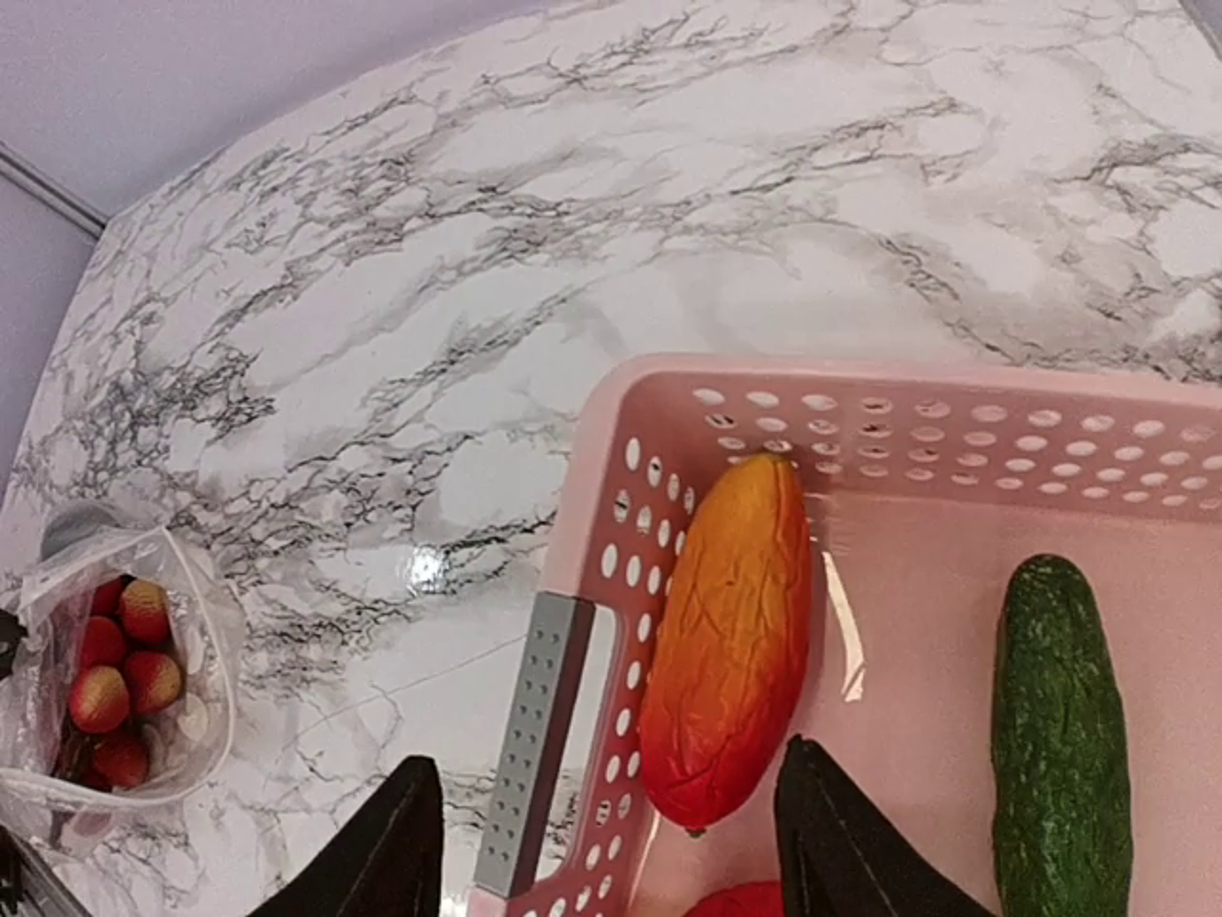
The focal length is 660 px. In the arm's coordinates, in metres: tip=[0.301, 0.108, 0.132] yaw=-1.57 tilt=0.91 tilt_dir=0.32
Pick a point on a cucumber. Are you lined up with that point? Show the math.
Cucumber: pixel (1060, 736)
Spot straight below the gripper: (714, 752)
Gap right in the picture ~ 0.095 m
Gap up in the picture ~ -0.007 m (measured parallel to the ground, though from here the point appears above the landing spot)
Picture right, in the arm's axes = (cos(yaw), sin(yaw)) = (cos(-1.57), sin(-1.57)) = (0.001, -1.000)
Picture up, in the arm's axes = (-sin(yaw), cos(yaw)) = (1.000, 0.001)
Move = gap right * picture right + gap up * picture up = 0.095 * (0.001, -1.000) + (-0.007) * (1.000, 0.001) = (-0.007, -0.095) m
New position = tip + move = (0.301, 0.108) + (-0.007, -0.095) = (0.294, 0.013) m
Distance to move = sqrt((-0.007)**2 + (-0.095)**2) = 0.095 m
Lined up (within 0.02 m)? 0.095 >= 0.02, so no
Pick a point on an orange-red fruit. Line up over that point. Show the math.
Orange-red fruit: pixel (736, 640)
Spot straight below the gripper: (714, 752)
Gap right in the picture ~ 0.008 m
Gap up in the picture ~ 0.030 m
Picture right, in the arm's axes = (cos(yaw), sin(yaw)) = (cos(-1.57), sin(-1.57)) = (0.001, -1.000)
Picture up, in the arm's axes = (-sin(yaw), cos(yaw)) = (1.000, 0.001)
Move = gap right * picture right + gap up * picture up = 0.008 * (0.001, -1.000) + 0.030 * (1.000, 0.001) = (0.030, -0.008) m
New position = tip + move = (0.301, 0.108) + (0.030, -0.008) = (0.331, 0.100) m
Distance to move = sqrt(0.030**2 + (-0.008)**2) = 0.031 m
Already lined up (within 0.02 m)? 0.031 >= 0.02, so no
